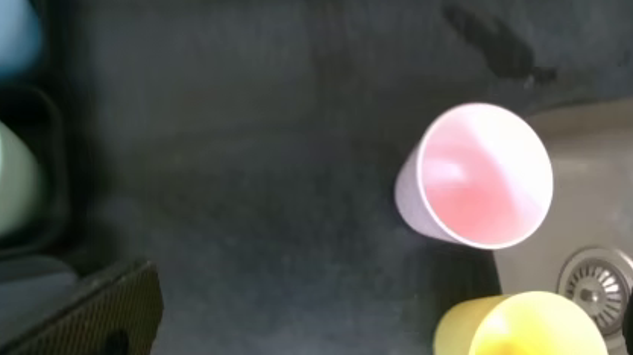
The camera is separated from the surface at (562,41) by 37 centimetres.
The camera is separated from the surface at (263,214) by 31 centimetres.
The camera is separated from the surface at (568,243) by 34 centimetres.
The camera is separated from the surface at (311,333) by 30 centimetres.
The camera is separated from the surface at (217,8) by 33 centimetres.
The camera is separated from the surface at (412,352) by 31 centimetres.
